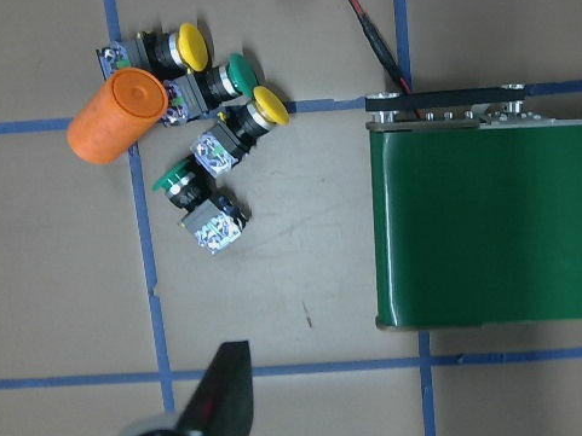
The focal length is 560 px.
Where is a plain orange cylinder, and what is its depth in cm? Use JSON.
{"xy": [131, 102], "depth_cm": 41.9}
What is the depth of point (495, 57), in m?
0.464
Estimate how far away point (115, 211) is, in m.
0.495
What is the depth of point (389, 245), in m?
0.419
